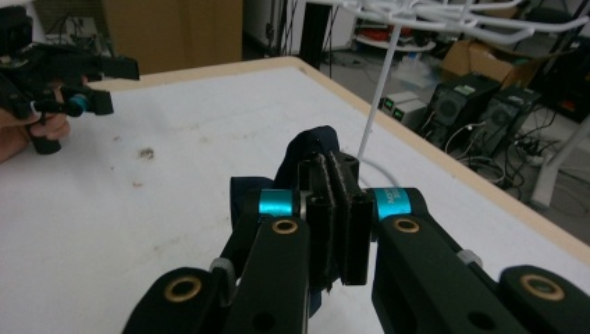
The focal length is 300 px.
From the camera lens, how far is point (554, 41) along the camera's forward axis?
7.867ft

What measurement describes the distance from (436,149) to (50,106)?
50.2 cm

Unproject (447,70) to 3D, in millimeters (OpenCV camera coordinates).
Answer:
(1282, -808, 2528)

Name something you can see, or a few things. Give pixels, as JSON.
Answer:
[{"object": "cloth", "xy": [306, 148]}]

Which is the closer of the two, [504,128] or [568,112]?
[504,128]

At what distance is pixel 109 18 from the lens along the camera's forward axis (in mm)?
1557

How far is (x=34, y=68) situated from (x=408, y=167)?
439mm

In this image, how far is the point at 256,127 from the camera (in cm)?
44.7

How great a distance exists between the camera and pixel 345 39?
2.630m

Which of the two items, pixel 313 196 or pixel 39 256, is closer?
pixel 313 196

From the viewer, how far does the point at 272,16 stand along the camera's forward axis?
6.990 feet

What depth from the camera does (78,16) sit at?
1.962 m

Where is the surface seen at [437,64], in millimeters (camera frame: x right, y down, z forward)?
(1375, -980, 2898)

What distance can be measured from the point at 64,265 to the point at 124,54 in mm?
1771

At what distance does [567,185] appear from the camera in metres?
1.592

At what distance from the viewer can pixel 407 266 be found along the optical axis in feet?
0.188

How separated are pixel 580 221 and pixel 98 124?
188.9cm
